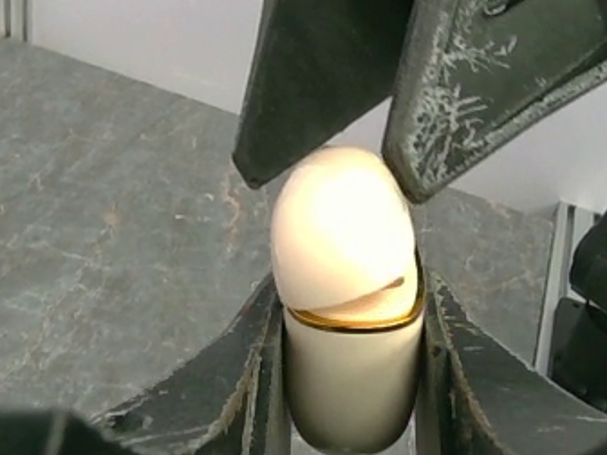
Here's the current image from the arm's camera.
Query: Compared to the spot at (606, 44), how much farther from the lens is the spot at (539, 192) (mm)?
Result: 646
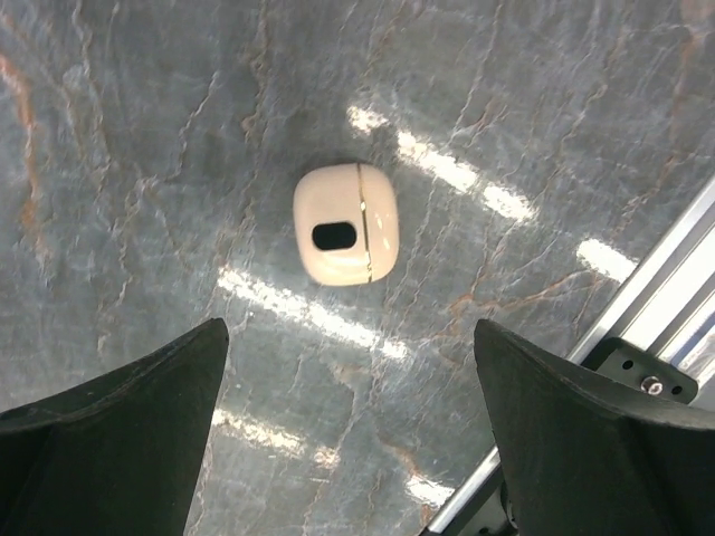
Query: Compared to the spot at (225, 332), how much farther from the lens is the spot at (409, 469) (mm)?
Result: 117
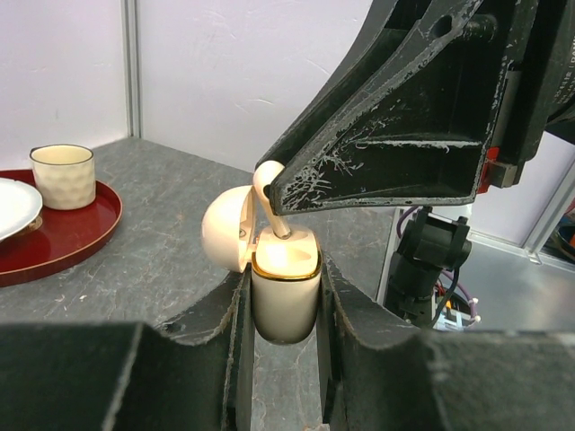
Query: Compared to the spot at (421, 236), how much farther from the lens is the spot at (480, 254) (mm)?
Result: 238
